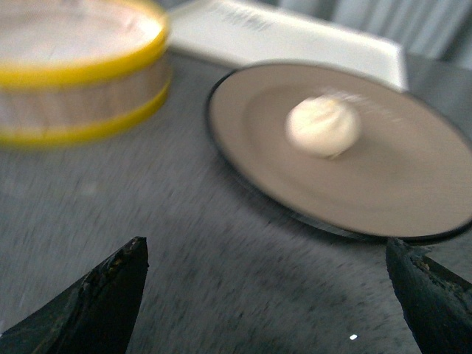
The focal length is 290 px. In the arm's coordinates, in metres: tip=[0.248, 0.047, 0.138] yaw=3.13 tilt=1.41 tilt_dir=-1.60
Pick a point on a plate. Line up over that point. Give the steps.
Plate: at (400, 184)
Going straight down, the gripper lands at: (237, 344)
Error right in the image ≈ 0.125 m
Error up in the image ≈ 0.111 m
Image right, in the arm's axes = (cos(yaw), sin(yaw)) = (cos(3.13), sin(3.13)) = (-1.000, 0.012)
Image up, in the arm's axes = (-sin(yaw), cos(yaw)) = (-0.012, -1.000)
Move = error right * image right + error up * image up = 0.125 * (-1.000, 0.012) + 0.111 * (-0.012, -1.000) = (-0.126, -0.110) m
New position = tip + move = (0.248, 0.047) + (-0.126, -0.110) = (0.122, -0.063) m
Distance to move = sqrt((-0.126)^2 + (-0.110)^2) = 0.167 m
Lined up before moving (within 0.02 m)? 0.167 >= 0.02, so no
